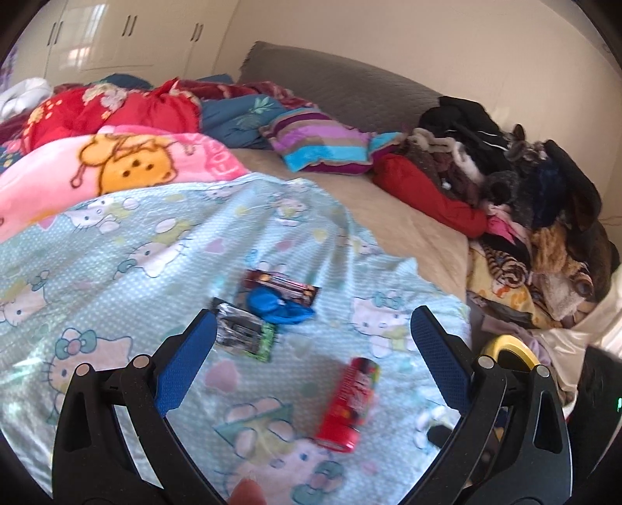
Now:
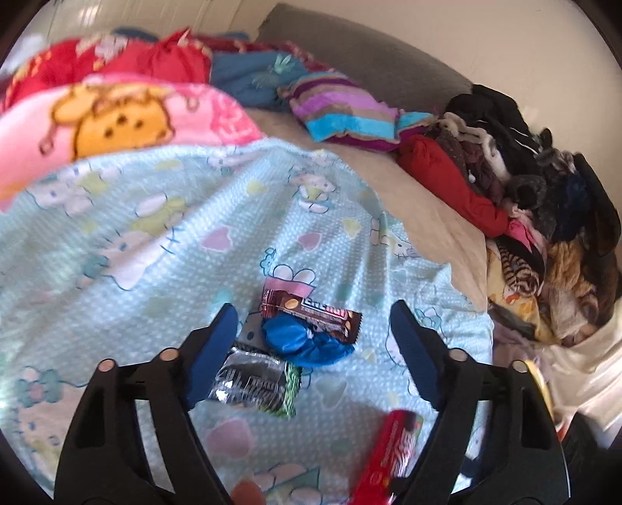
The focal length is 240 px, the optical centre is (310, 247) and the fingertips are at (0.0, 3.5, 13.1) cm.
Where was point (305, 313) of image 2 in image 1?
[274, 283]
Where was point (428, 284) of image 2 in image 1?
[389, 273]
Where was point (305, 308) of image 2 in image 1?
[274, 280]
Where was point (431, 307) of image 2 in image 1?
[393, 290]
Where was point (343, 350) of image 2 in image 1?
[309, 317]
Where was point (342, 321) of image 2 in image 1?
[302, 290]
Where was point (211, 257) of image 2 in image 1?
[211, 257]
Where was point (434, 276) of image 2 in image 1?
[395, 266]
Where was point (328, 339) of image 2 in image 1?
[294, 305]
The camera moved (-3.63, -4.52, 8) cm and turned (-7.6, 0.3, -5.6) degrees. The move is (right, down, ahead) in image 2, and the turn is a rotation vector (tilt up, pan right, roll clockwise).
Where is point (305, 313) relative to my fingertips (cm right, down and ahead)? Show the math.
Same point in image 1: (274, 283)
Lens distortion: small
Corrected for the turn = (274, 283) rotated by (7.6, -0.3, 5.6) degrees = (271, 247)
Disparity in y = 247 - 313 = -66 px
Pixels from centre = 247 - 247 = 0 px
Depth = (focal length * move down - pixels from centre * move ahead) / disparity = (240 * (-4.52) - 0 * 8) / (-66) = (-1084.8 - 0) / (-66) = -1084.8 / (-66) = 16.4 cm
Right of the camera = (x - centre x) * depth / focal length = (305 - 310) * 16.4 / 240 = -0.3 cm
Down from the camera = (y - centre y) * depth / focal length = (313 - 247) * 16.4 / 240 = 4.5 cm
From the fingertips = (right, down, depth) - fingertips = (-0.3, 4.5, 16.4) - (0.0, 3.5, 13.1) = (-0.3, 1.0, 3.3) cm
Is that point where the fingertips would close? no
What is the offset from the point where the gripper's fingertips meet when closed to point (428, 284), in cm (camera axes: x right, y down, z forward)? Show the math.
Same point in image 1: (389, 273)
Lens distortion: too large to triangulate
Depth by eye ~ 29.7 cm
Right of the camera ~ 16.1 cm
Down from the camera ~ 5.0 cm
From the fingertips = (right, down, depth) - fingertips = (16.1, 5.0, 29.7) - (0.0, 3.5, 13.1) = (16.1, 1.5, 16.6) cm
Is that point where the fingertips would close? no
